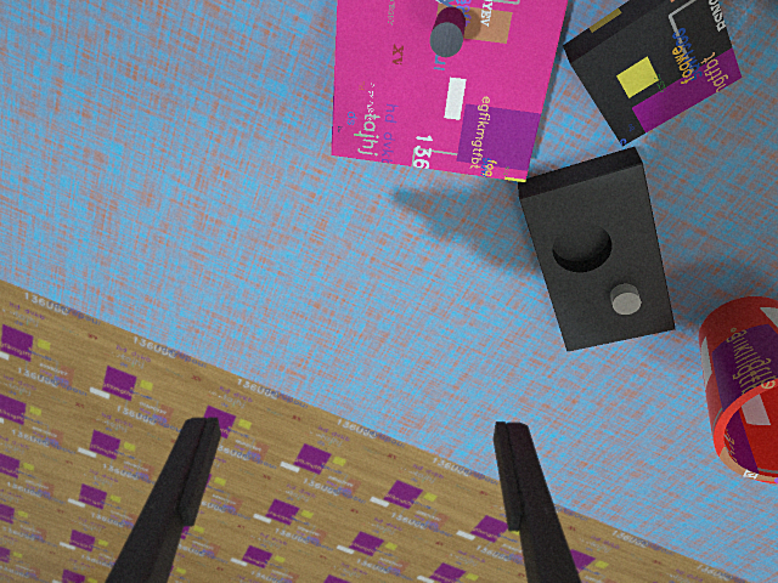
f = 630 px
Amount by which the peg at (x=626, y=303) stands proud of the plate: 6 millimeters
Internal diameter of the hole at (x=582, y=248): 22 millimeters
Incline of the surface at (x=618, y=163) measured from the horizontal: 89°
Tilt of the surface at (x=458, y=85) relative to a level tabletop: 0°
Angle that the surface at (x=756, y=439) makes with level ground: 81°
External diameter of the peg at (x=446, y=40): 9 millimeters
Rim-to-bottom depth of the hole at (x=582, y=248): 9 millimeters
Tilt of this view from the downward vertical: 35°
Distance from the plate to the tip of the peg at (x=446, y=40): 23 millimeters
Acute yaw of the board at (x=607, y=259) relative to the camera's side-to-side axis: 68°
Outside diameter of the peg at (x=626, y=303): 11 millimeters
